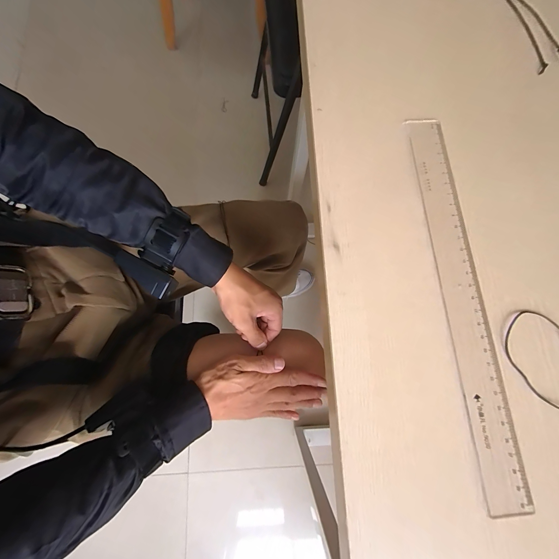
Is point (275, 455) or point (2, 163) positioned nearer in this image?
point (2, 163)

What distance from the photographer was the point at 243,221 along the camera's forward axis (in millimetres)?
454

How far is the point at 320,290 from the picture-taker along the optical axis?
0.900m

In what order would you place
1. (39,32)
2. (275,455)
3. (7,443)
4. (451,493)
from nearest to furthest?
(451,493), (7,443), (275,455), (39,32)

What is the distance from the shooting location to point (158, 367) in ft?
1.157

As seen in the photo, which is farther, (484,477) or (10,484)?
(10,484)

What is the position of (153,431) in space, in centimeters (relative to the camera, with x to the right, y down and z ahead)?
(-13.6, 16.4, 28.4)

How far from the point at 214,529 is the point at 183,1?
196.1 centimetres

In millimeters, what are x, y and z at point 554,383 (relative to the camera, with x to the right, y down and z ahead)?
(200, 75, 192)

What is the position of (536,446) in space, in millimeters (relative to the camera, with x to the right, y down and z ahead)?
(178, 116, 183)

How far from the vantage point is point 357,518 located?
170 millimetres

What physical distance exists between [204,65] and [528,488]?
1.678 m

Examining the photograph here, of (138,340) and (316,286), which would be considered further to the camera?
(316,286)

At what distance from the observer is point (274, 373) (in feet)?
1.121

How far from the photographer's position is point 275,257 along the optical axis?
19.94 inches

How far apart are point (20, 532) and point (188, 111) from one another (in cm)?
169.4

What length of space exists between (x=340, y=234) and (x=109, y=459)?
0.304 metres

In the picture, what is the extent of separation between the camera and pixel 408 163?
225 millimetres

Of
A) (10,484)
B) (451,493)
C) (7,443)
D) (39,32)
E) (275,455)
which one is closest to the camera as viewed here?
(451,493)

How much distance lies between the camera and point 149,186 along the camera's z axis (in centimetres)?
28.2

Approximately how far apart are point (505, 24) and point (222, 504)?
111.5 cm

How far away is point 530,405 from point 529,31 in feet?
1.155

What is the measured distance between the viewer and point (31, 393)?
30.7 cm
